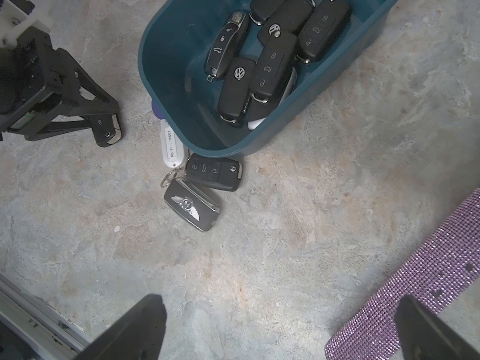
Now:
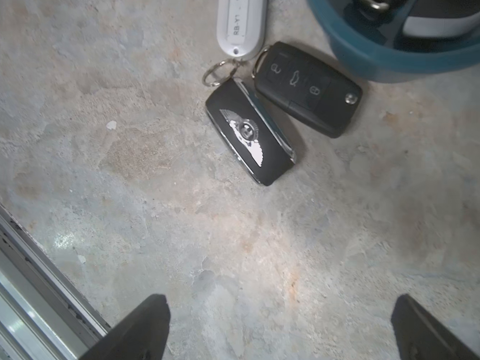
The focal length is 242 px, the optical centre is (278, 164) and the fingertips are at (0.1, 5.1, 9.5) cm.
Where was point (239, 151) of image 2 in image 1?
[186, 216]
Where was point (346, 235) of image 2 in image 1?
[260, 245]
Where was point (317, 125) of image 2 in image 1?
[222, 188]
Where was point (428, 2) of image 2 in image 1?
[254, 112]
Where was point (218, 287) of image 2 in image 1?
[197, 311]
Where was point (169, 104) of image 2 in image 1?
[147, 204]
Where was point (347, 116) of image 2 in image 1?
[235, 178]
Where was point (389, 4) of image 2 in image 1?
[236, 119]
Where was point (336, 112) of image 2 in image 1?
[228, 178]
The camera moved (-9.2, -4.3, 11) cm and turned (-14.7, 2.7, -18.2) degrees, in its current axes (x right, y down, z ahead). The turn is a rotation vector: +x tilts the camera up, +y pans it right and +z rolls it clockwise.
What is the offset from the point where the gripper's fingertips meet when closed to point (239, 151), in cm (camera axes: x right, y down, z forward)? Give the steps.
Match in image 1: (186, 216)
Lens distortion: small
With the camera's turn undone = (186, 216) rotated by (14.7, -2.7, 18.2) degrees = (171, 121)
Shift in x = 171 - 239 = -68 px
Pixels from centre = 171 - 278 = -107 px
Depth = (focal length * move right - pixels from centre * move ahead) / shift = (242 * (-9.2) - (-107) * 11) / (-68) = (-2226.4 - (-1177)) / (-68) = -1049.4 / (-68) = 15.4 cm
Right of the camera = (x - centre x) * depth / focal length = (239 - 278) * 15.4 / 242 = -2.5 cm
Down from the camera = (y - centre y) * depth / focal length = (151 - 164) * 15.4 / 242 = -0.8 cm
Offset = (right, down, depth) - fingertips = (-2.5, -0.8, 15.4) - (0.1, 5.1, 9.5) = (-2.6, -5.9, 5.9) cm
Between the fingers? no
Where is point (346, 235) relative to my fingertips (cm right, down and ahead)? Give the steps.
Match in image 1: (260, 245)
Lens distortion: small
With the camera's turn undone = (260, 245) rotated by (14.7, -2.7, 18.2) degrees = (236, 170)
Shift in x = 236 - 346 = -110 px
Pixels from centre = 236 - 278 = -42 px
Depth = (focal length * move right - pixels from centre * move ahead) / shift = (242 * (-9.2) - (-42) * 11) / (-110) = (-2226.4 - (-462)) / (-110) = -1764.4 / (-110) = 16.0 cm
Right of the camera: about 4.5 cm
Down from the camera: about 4.4 cm
Offset = (right, down, depth) - fingertips = (4.5, 4.4, 16.0) - (0.1, 5.1, 9.5) = (4.4, -0.7, 6.5) cm
Between the fingers? no
